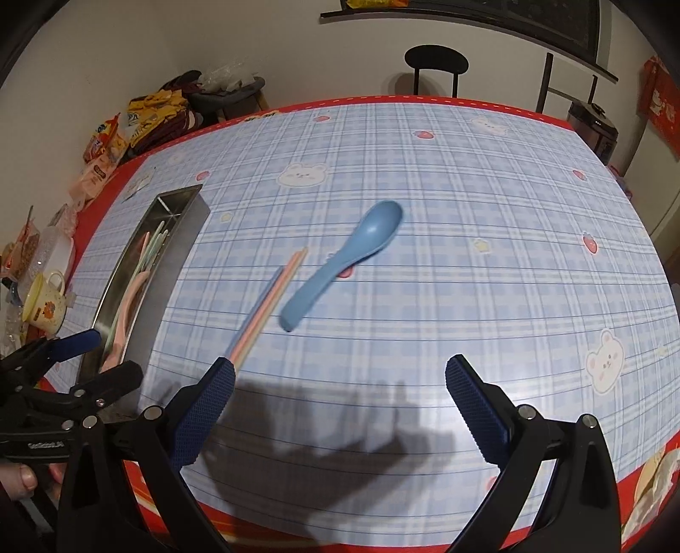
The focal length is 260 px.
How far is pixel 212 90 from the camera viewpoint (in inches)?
29.11

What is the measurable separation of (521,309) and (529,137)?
1.131ft

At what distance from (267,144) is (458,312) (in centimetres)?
37.1

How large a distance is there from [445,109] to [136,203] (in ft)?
2.005

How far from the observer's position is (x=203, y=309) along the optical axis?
232mm

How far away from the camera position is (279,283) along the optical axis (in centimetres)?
22.9

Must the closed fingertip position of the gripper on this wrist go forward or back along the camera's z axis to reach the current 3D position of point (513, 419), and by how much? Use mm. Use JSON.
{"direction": "back", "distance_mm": 69}

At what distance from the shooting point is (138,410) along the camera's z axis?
18.5 centimetres

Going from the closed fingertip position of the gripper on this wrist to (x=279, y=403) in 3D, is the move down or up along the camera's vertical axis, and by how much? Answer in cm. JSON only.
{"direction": "down", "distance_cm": 5.4}

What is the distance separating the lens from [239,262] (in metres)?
0.254

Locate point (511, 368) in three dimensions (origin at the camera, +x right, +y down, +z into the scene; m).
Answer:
(0.133, 0.066, 0.162)

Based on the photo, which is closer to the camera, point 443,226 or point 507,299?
point 507,299

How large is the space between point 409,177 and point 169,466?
12.43 inches

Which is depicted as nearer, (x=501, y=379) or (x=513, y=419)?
(x=513, y=419)

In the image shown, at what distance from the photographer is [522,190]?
247mm

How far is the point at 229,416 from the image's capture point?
178 mm

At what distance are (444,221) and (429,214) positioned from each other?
16 millimetres

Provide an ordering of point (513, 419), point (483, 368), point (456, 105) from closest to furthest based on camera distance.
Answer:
point (513, 419), point (483, 368), point (456, 105)

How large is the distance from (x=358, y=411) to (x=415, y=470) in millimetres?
61

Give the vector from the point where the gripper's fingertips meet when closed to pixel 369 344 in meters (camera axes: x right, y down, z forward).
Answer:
(0.023, 0.010, 0.064)

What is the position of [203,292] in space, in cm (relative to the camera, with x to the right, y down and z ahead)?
(-13.8, 0.9, 24.3)

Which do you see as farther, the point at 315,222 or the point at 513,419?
the point at 315,222

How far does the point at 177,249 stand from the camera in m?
0.251

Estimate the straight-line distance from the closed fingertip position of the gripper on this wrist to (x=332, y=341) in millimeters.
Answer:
70

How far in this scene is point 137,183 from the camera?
1.381 ft

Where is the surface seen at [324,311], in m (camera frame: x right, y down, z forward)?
(-0.011, 0.023, 0.212)

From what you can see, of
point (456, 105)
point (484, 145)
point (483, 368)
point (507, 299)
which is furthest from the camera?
point (456, 105)
